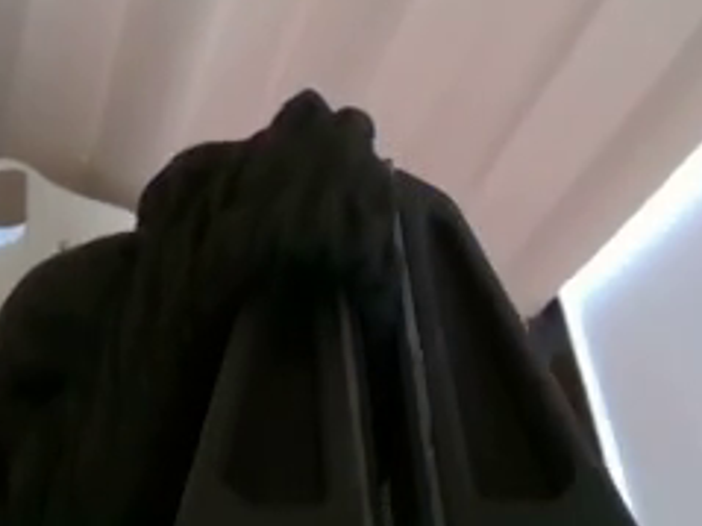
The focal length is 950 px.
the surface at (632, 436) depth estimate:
123.2 centimeters
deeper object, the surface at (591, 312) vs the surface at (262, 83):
the surface at (591, 312)
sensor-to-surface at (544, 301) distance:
141.7 centimeters
